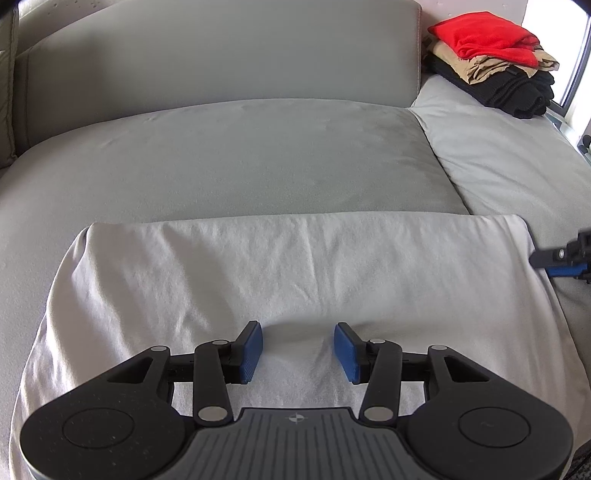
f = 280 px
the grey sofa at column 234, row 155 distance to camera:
12.1 inches
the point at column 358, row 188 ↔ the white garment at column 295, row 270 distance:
4.9 inches
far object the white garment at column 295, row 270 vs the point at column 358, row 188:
The point at column 358, row 188
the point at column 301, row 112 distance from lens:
15.3 inches
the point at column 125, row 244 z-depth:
7.9 inches
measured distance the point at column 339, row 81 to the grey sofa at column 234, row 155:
10.7 inches
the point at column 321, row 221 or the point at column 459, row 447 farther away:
The point at column 321, row 221
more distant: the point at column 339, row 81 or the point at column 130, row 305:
The point at column 339, row 81
